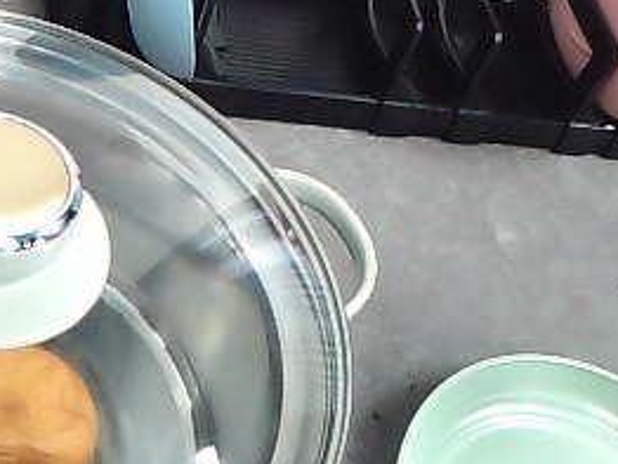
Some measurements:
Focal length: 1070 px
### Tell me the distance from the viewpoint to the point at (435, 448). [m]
0.510 meters

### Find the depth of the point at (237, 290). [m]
0.390 meters

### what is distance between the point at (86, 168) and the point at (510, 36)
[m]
0.397 meters

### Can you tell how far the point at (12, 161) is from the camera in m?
0.279 meters

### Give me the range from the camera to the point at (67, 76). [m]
0.392 meters

